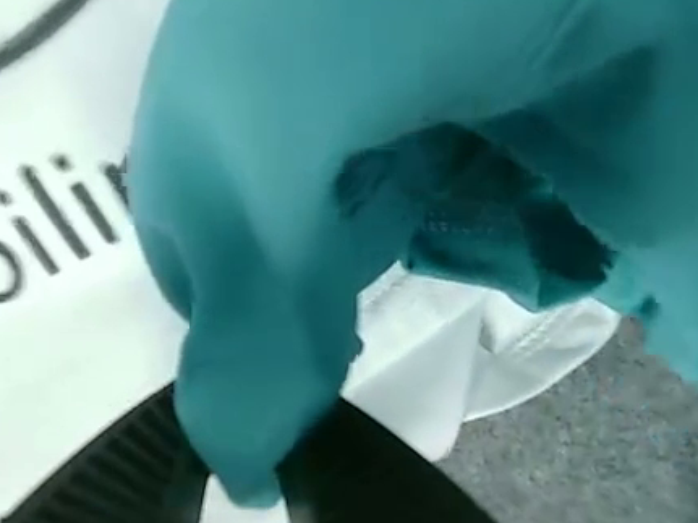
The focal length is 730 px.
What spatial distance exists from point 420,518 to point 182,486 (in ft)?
0.11

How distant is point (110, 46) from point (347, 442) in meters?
0.08

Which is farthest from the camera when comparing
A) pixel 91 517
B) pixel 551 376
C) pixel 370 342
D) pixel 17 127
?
pixel 551 376

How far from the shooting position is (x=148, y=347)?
13.3cm

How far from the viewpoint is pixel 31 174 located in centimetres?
12.0

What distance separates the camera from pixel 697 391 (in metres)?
0.22

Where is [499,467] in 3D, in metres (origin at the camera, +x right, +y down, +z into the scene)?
(0.046, 0.064, 0.232)

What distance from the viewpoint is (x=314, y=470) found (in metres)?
0.10

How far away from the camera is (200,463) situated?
109mm

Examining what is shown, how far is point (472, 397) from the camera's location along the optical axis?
0.717 feet

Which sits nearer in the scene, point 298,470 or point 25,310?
point 298,470

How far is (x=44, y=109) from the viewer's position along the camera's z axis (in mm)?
120

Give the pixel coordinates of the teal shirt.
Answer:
(423,25)

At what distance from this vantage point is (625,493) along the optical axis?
229mm

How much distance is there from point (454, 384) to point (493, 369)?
0.06 meters

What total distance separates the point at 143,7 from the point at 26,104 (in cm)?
2.6

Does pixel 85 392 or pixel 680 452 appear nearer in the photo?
pixel 85 392

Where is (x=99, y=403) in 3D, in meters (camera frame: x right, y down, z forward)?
(-0.046, 0.027, 0.134)
